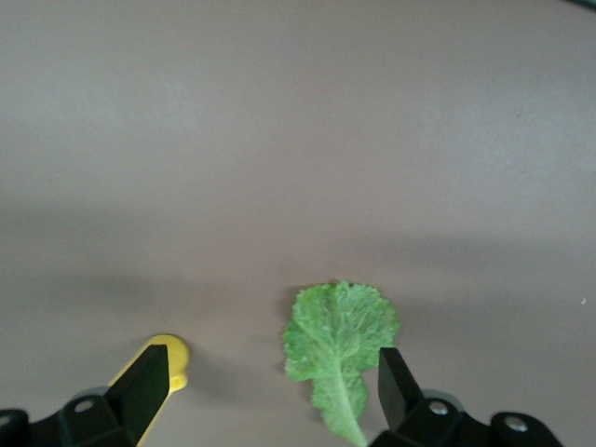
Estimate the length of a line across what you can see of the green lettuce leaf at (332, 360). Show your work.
Real span ≈ 13.6 cm
Endpoints: (319, 408), (353, 284)
Span in pixels = √((353 - 319)² + (408 - 284)²) = 129 px
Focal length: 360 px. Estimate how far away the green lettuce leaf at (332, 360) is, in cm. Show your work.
Distance = focal length · real span / span in pixels = 360 · 13.6 / 129 = 38.0 cm
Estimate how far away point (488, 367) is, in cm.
38.7
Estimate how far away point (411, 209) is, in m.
0.360
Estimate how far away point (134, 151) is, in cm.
34.7
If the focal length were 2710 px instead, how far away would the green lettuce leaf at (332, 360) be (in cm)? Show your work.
Distance = focal length · real span / span in pixels = 2710 · 13.6 / 129 = 285.7 cm
